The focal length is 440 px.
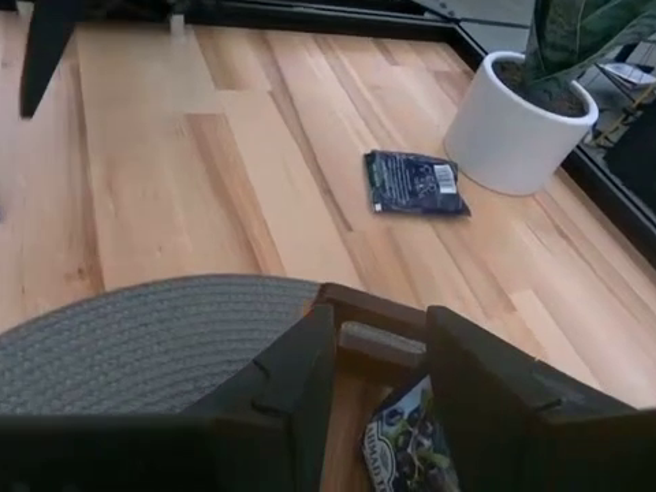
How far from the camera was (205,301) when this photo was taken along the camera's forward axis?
0.230m

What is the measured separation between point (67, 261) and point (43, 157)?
80 millimetres

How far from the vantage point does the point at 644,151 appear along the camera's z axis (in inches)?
75.43

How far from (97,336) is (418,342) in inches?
5.67

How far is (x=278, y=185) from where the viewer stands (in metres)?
0.299

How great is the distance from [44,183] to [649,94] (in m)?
3.113

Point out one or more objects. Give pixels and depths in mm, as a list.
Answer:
- printed dark sachet (398, 435): 169 mm

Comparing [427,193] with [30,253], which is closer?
[30,253]

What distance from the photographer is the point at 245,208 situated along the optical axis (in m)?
0.279

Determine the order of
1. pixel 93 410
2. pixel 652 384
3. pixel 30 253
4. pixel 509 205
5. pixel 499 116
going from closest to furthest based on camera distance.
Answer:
pixel 93 410, pixel 30 253, pixel 652 384, pixel 499 116, pixel 509 205

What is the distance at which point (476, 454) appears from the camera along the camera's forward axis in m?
0.078

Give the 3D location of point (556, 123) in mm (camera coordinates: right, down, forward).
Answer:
(161, -86, 305)

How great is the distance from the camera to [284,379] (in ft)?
0.221

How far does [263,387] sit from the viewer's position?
0.065 metres

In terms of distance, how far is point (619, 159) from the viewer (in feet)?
6.740

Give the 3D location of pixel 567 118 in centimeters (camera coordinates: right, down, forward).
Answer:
(17.0, -9.0, 30.6)

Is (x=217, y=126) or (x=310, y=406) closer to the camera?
(x=310, y=406)

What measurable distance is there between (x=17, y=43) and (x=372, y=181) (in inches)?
10.78
